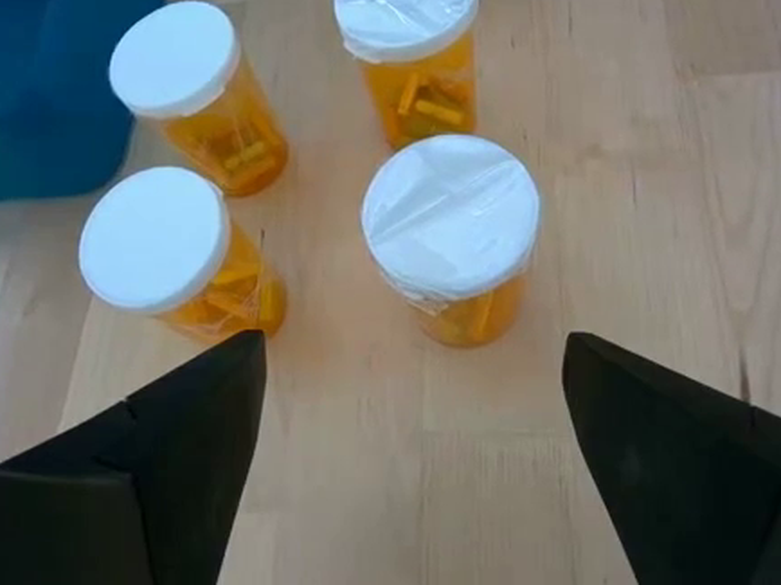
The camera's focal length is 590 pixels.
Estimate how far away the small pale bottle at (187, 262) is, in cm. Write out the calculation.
True size ≈ 4.1 cm
Edges: (164, 320), (217, 188)
Apparent size = √((217 - 164)² + (320 - 188)²) = 142 px
Distance = focal length · true size / apparent size = 590 · 4.1 / 142 = 17.0 cm
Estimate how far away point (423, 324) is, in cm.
19.8
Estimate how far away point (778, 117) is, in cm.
21.2
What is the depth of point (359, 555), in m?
0.183
